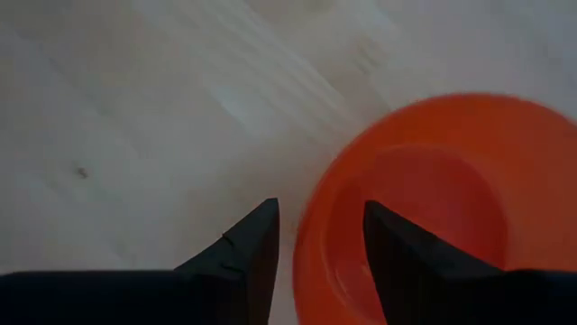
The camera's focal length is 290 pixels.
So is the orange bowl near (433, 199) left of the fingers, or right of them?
Right
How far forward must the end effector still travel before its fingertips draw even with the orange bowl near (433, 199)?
Approximately 32 millimeters
